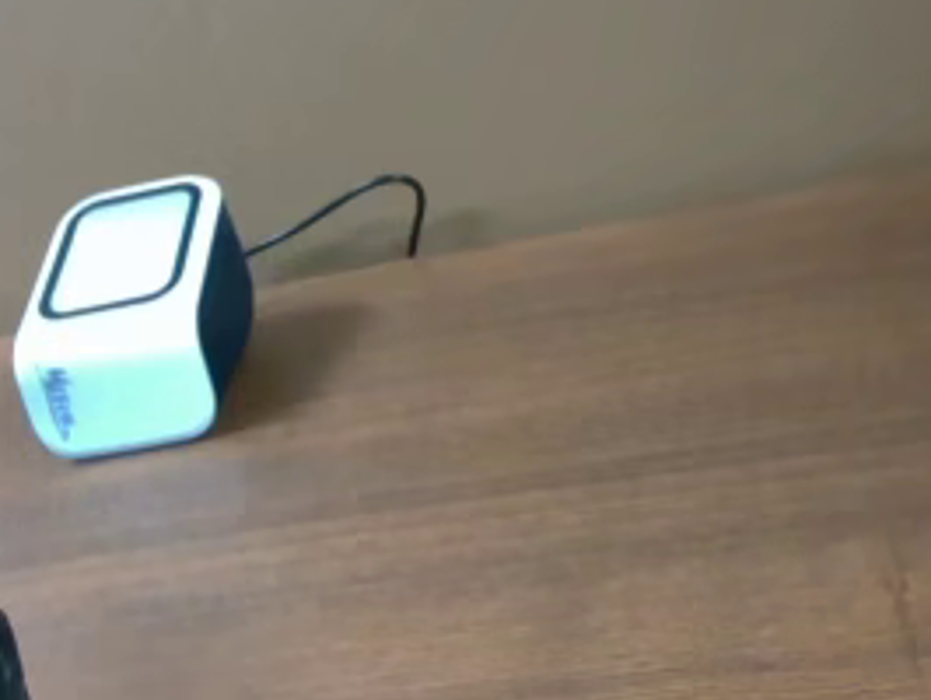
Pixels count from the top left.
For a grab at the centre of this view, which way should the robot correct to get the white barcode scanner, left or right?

Left

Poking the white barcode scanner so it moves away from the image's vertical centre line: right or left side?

Right

